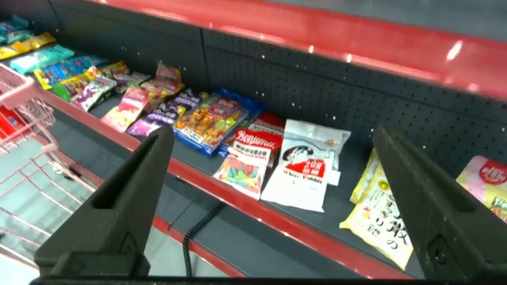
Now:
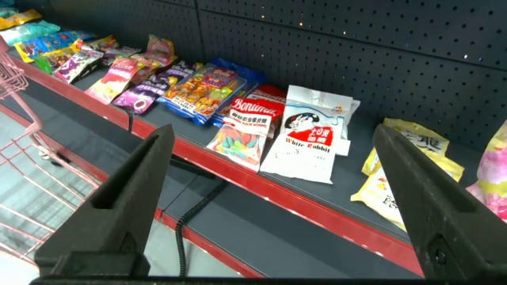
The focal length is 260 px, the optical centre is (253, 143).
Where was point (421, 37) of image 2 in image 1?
[401, 84]
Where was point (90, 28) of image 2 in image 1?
[101, 52]
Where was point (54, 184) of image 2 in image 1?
[66, 197]
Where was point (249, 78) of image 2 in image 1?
[251, 108]
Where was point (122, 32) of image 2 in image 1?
[131, 57]
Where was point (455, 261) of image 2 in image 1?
on the gripper
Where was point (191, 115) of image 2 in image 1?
[199, 146]
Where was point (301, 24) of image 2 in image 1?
[297, 65]
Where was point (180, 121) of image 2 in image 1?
[189, 150]
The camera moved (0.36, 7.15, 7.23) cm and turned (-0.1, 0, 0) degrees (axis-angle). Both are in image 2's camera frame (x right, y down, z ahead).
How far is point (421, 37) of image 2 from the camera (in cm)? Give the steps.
Match in image 1: (401, 84)
Lens distortion: small
Without the rotation = (401, 84) rotated by (0.1, 0, 0) degrees = (401, 84)
Parallax in y = 84 - 37 = 47 px
Pixels from centre = 84 - 143 = -59 px
Depth = (focal length * move down - pixels from centre * move ahead) / parallax = (260 * 7.15 - (-59) * 7.23) / 47 = (1859 - (-426.57)) / 47 = 2285.57 / 47 = 48.6 cm
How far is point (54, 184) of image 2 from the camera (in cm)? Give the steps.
Match in image 1: (66, 197)
Lens distortion: small
Without the rotation = (66, 197) rotated by (0.1, 0, 0) degrees = (66, 197)
Parallax in y = 197 - 184 = 13 px
Pixels from centre = 197 - 143 = 54 px
Depth = (focal length * move down - pixels from centre * move ahead) / parallax = (260 * 7.15 - 54 * 7.23) / 13 = (1859 - 390.42) / 13 = 1468.58 / 13 = 113.0 cm
